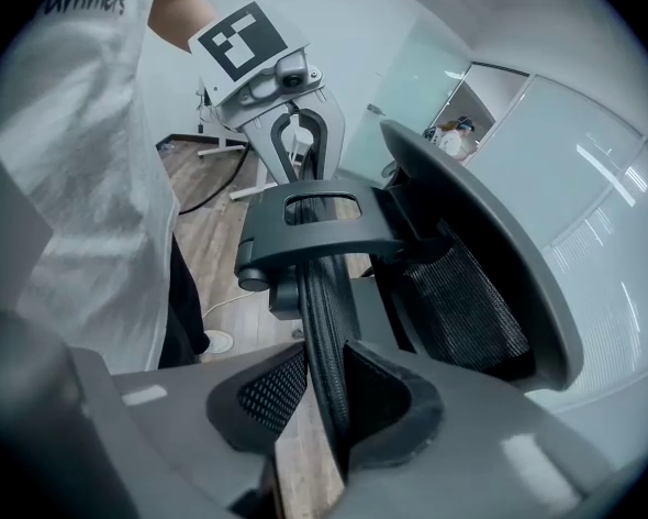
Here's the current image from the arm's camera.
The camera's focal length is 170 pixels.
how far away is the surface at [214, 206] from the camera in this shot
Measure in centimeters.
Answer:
136 cm
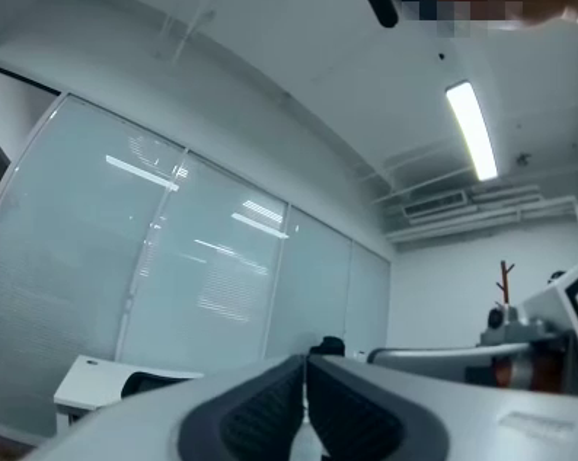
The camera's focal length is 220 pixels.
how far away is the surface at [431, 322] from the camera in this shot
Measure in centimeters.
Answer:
290 cm
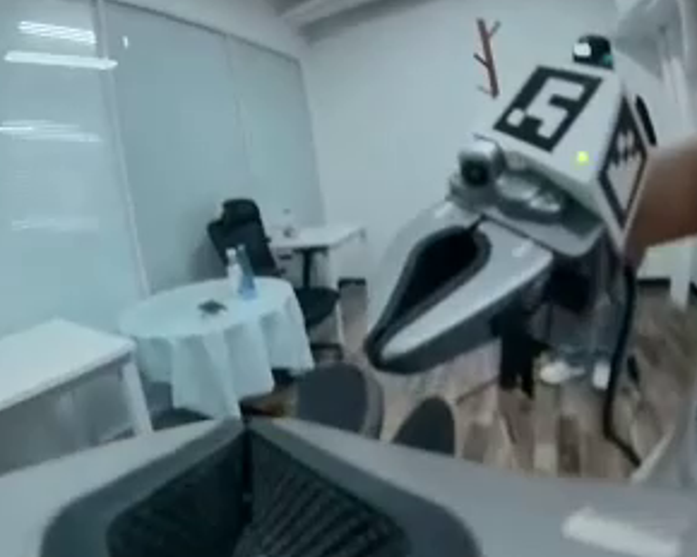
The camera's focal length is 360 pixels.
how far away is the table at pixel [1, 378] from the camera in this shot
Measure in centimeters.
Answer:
80 cm
